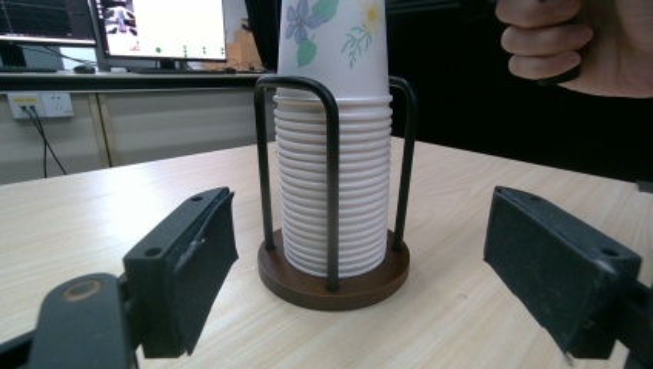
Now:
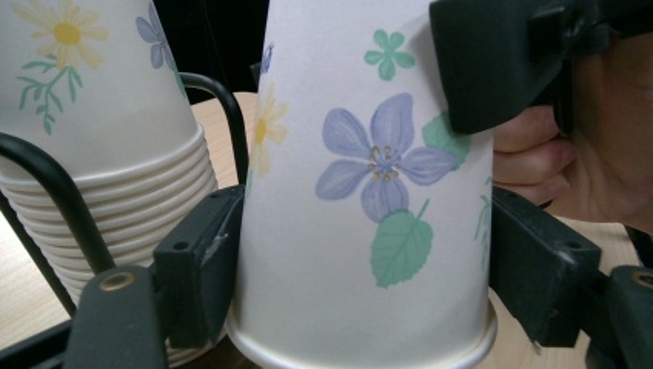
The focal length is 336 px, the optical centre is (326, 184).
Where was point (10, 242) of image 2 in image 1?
hidden
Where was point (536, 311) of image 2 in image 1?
on the gripper
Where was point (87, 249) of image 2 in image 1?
[332, 155]
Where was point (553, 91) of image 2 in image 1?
out of view
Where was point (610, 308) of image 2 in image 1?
on the gripper
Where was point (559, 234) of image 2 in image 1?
on the gripper
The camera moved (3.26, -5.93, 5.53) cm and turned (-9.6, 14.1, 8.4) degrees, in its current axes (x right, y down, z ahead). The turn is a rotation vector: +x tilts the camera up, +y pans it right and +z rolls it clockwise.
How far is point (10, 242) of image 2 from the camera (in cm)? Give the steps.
Match in image 1: hidden, so can't triangulate
Depth ≈ 25.5 cm
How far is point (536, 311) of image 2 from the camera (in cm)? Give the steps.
Match in image 1: it moves with the camera, so can't triangulate
Depth ≈ 6.7 cm
